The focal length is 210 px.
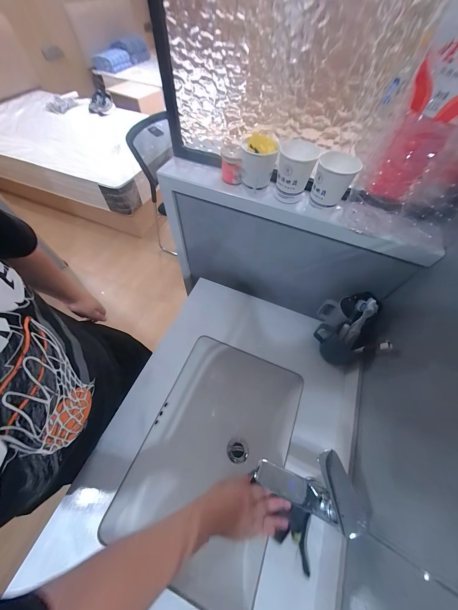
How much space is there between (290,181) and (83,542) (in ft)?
2.458

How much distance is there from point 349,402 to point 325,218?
0.418 m

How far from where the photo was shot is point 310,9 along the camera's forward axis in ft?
0.852

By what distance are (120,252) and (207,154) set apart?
183.6 cm

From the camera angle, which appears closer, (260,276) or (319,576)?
(319,576)

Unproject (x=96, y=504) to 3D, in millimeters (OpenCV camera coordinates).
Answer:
(-262, 394, 414)

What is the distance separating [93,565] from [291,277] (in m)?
0.648

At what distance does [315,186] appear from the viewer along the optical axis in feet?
1.266

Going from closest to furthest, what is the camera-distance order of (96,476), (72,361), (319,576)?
1. (72,361)
2. (319,576)
3. (96,476)

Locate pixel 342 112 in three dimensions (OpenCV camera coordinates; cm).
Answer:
(18.0, -30.5, 33.3)

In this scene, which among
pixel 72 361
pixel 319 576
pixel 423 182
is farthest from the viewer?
pixel 319 576

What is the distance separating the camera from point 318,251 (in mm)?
492

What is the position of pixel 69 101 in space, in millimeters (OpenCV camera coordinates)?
(-1286, -1641, 1689)

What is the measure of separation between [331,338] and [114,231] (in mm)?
2050

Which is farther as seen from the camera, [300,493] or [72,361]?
[300,493]

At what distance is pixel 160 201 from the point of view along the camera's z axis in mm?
1461

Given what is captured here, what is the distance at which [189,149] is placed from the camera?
0.497 metres

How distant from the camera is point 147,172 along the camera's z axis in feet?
4.048

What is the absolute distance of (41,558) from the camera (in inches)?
13.53

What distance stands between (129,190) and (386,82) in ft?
5.201

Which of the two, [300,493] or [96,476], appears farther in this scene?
[96,476]

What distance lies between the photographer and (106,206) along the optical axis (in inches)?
61.72

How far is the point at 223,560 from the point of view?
0.428 m
